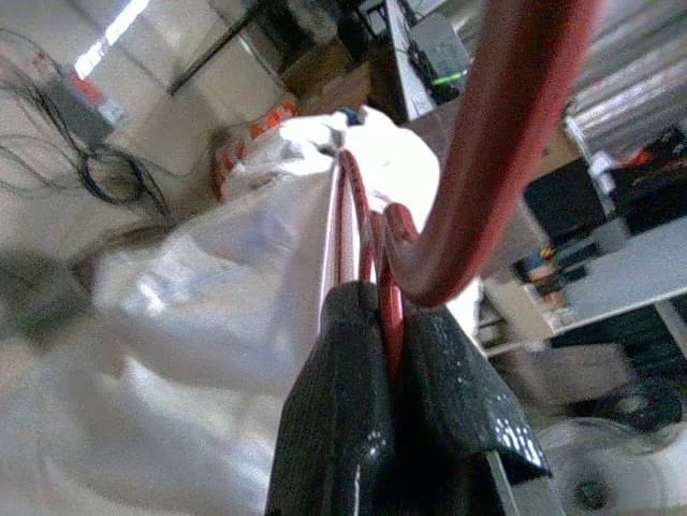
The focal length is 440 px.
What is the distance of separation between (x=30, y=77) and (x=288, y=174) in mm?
862

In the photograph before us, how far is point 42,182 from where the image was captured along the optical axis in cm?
90.0

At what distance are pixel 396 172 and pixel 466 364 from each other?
0.500m

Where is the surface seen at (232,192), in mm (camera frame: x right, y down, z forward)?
(-122, -71, 470)

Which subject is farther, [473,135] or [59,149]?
[59,149]

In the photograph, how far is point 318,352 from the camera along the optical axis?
0.226ft

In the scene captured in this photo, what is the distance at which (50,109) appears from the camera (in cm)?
95.0

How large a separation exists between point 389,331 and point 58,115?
114.5cm

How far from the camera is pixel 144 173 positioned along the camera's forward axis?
3.665ft

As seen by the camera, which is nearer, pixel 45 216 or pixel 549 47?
pixel 549 47

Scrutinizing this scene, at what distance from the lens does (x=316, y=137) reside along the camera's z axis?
52.6 centimetres

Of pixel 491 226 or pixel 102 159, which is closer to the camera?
pixel 491 226

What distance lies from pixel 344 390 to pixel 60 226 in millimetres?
1032

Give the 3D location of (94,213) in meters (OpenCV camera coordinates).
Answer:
(-0.563, -0.103, 0.975)

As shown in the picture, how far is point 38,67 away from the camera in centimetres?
96.3

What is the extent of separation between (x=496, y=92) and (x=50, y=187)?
3.552 ft

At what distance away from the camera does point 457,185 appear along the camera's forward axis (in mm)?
50

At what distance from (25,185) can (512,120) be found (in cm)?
106.8

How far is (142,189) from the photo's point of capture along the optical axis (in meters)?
1.095

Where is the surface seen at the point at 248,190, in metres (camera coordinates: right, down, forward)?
(-0.100, -0.071, 0.452)

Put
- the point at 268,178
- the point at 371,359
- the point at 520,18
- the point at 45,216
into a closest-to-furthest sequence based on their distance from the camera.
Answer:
1. the point at 520,18
2. the point at 371,359
3. the point at 268,178
4. the point at 45,216

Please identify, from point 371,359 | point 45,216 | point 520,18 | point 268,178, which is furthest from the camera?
point 45,216

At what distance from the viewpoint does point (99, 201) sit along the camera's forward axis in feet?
3.237
